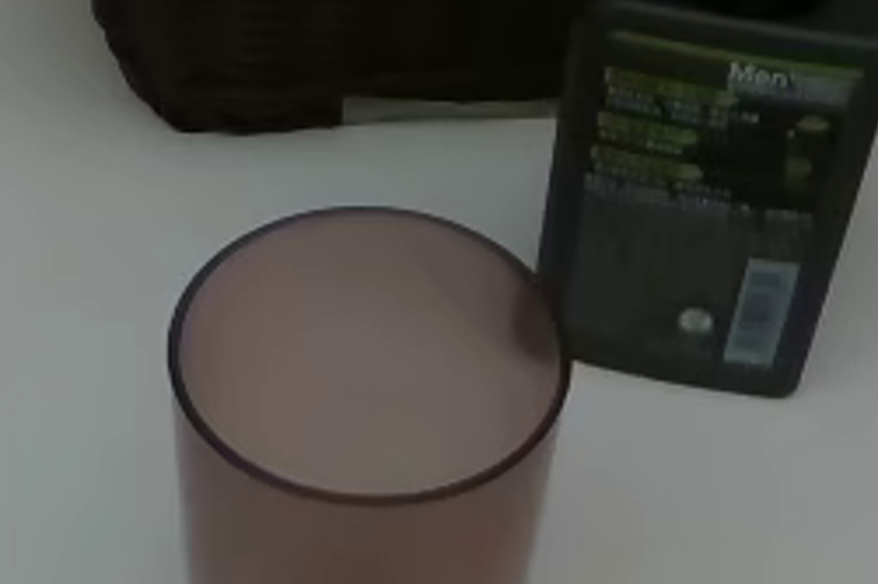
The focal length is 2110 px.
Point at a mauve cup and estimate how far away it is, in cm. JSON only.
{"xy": [369, 361], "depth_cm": 38.9}
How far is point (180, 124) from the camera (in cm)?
52.8
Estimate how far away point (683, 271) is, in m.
0.457
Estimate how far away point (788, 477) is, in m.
0.473
